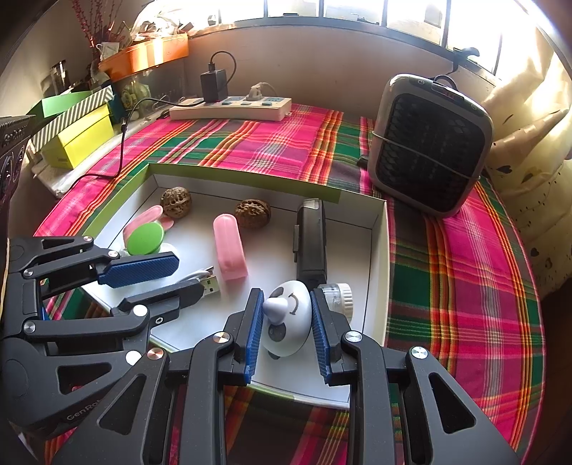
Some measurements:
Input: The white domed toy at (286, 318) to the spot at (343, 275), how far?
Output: 2.7 in.
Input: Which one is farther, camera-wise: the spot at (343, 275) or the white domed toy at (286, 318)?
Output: The spot at (343, 275).
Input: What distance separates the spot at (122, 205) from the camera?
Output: 6.9 in.
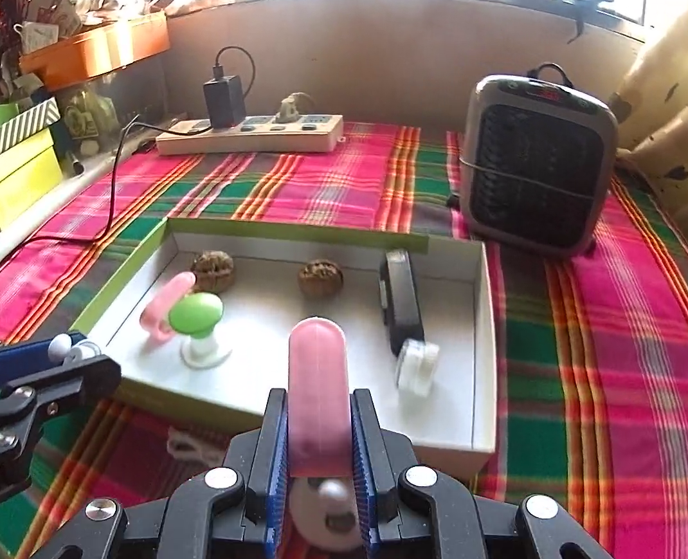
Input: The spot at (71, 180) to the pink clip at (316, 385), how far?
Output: 22.8 in.
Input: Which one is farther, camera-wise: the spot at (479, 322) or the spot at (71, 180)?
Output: The spot at (71, 180).
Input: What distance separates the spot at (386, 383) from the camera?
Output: 8.4 in.
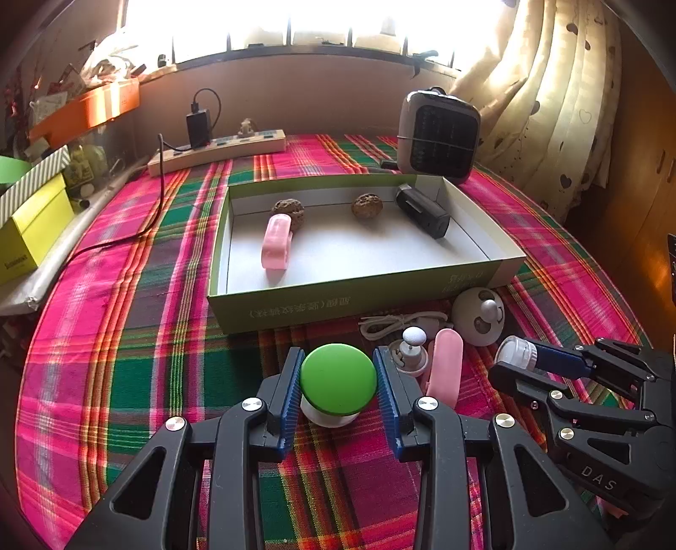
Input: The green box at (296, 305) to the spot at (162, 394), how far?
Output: 4.0 in.
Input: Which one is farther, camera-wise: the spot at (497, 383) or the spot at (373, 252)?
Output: The spot at (373, 252).
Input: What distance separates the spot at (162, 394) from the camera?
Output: 4.8 in.
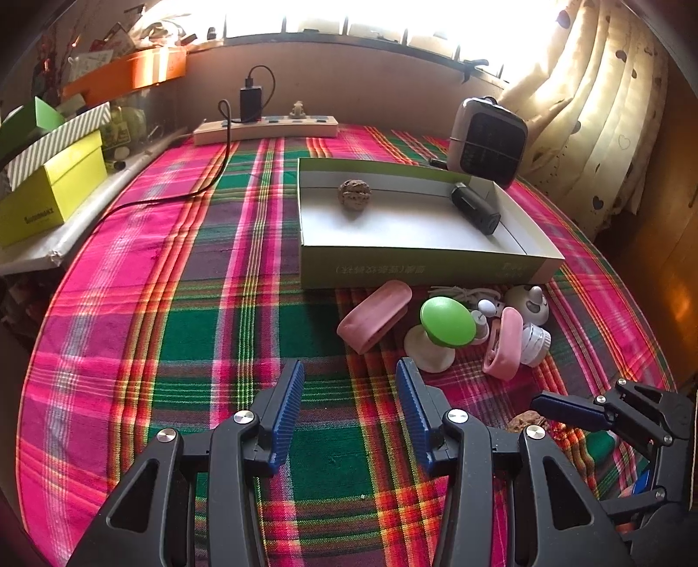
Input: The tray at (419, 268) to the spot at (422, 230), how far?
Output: 3.3 in.
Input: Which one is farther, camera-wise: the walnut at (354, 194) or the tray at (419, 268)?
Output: The walnut.
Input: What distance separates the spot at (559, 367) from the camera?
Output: 6.2 in.
